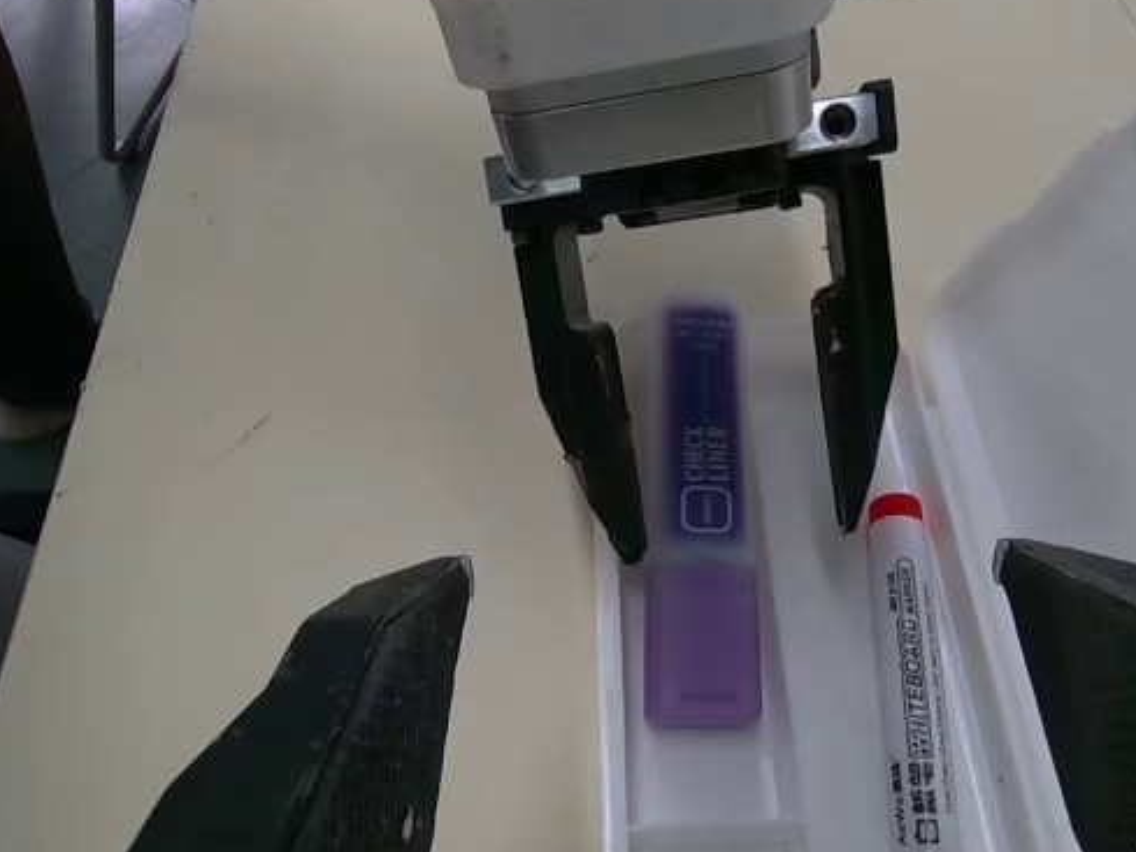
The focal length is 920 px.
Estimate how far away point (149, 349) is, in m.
0.252
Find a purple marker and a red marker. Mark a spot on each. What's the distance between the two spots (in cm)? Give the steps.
Purple marker: at (700, 672), depth ≈ 20.6 cm
Red marker: at (907, 634), depth ≈ 21.2 cm
Gap in the image plane ≈ 4.9 cm
Depth gap = 21.2 - 20.6 = 0.6 cm
Straight-line distance = √(gap in the image plane² + depth gap²) = √(4.9² + 0.6²) = 4.9 cm
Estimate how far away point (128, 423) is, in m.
0.238
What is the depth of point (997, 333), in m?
0.240
